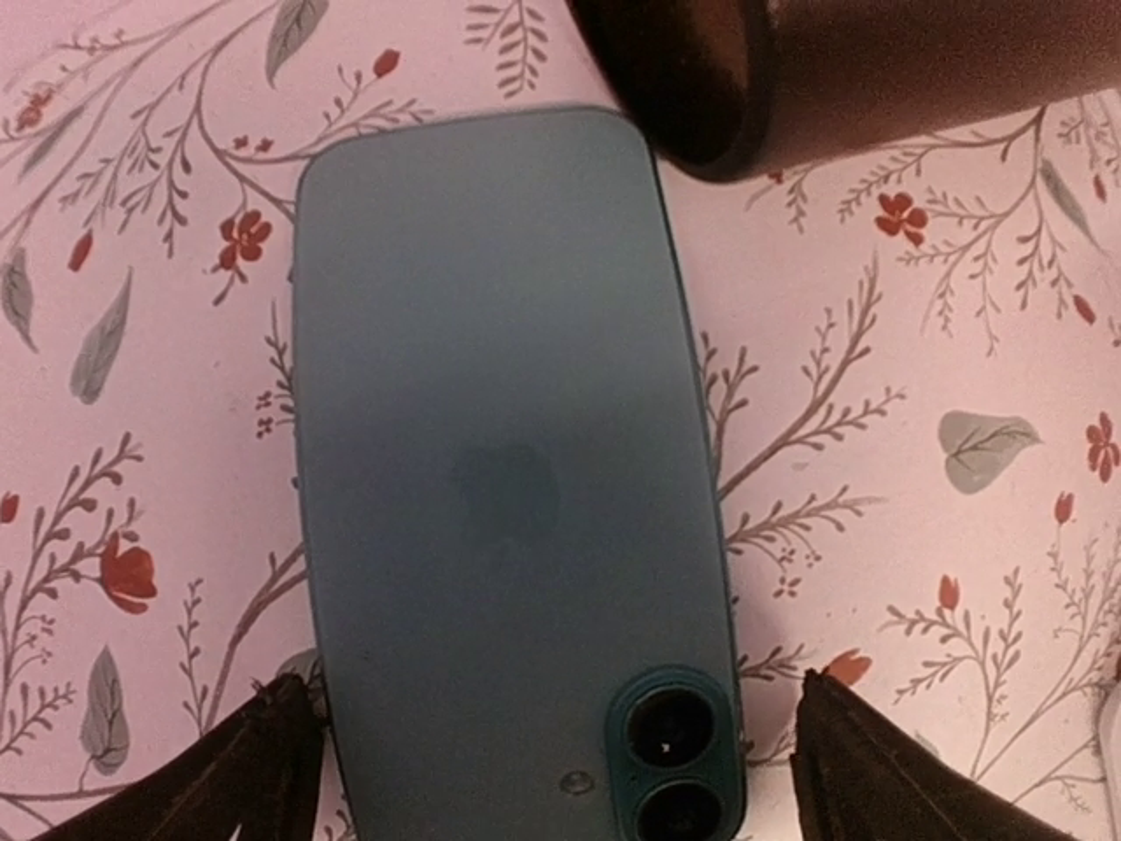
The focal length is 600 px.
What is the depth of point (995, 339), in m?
0.11
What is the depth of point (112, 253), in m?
0.11
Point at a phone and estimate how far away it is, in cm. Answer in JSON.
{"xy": [508, 494], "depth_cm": 9.9}
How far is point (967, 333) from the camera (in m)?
0.11
